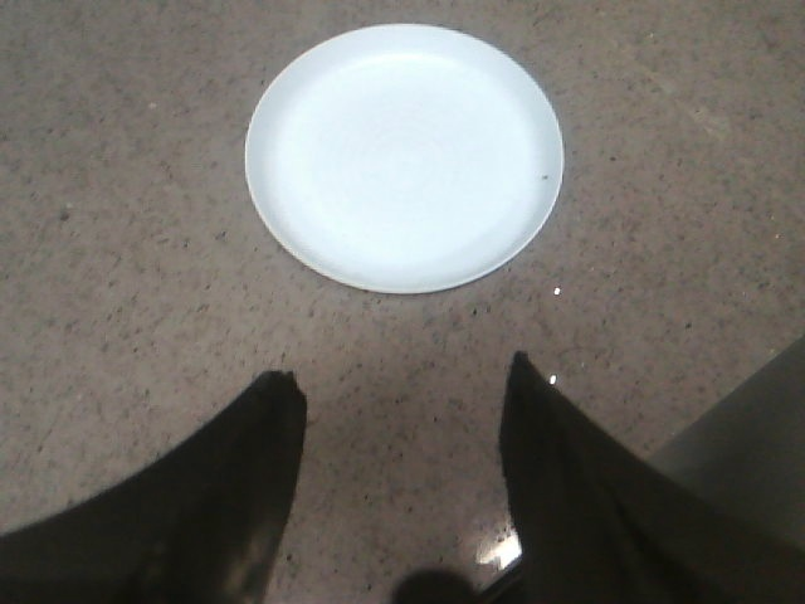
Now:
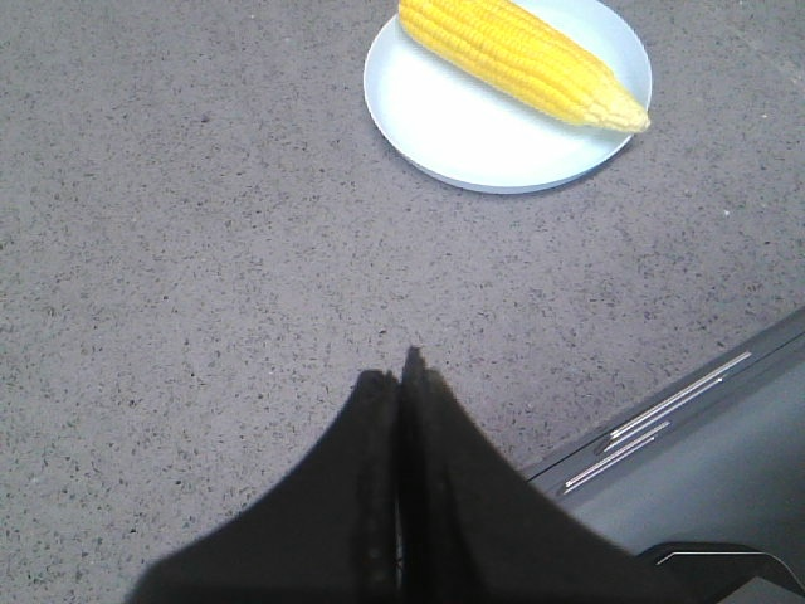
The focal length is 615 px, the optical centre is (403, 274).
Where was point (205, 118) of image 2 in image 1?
[64, 215]
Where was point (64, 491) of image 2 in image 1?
out of view
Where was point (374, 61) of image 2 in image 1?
[257, 136]
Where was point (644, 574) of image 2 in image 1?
on the gripper
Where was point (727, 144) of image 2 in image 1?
[644, 210]
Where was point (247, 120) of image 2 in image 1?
[114, 213]
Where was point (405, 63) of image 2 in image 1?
[294, 132]
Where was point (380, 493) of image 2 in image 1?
on the gripper
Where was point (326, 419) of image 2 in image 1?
hidden
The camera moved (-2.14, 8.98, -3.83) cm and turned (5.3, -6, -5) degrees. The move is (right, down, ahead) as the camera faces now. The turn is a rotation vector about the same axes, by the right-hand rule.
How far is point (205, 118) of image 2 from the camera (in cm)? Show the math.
Same point in image 1: (64, 215)
Lens distortion: small
Without the rotation = (64, 215) rotated by (-5.3, 6, 5) degrees = (149, 249)
Shift in y = 249 - 118 = 131 px
Pixels from centre = 249 - 274 = -25 px
Depth = (focal length * move down - pixels from centre * move ahead) / shift = (615 * 8.98 - (-25) * (-3.83)) / 131 = (5522.7 - 95.75) / 131 = 5426.95 / 131 = 41.4 cm
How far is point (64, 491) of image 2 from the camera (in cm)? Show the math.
Same point in image 1: out of view, so can't triangulate
Depth by eye ≈ 30.7 cm
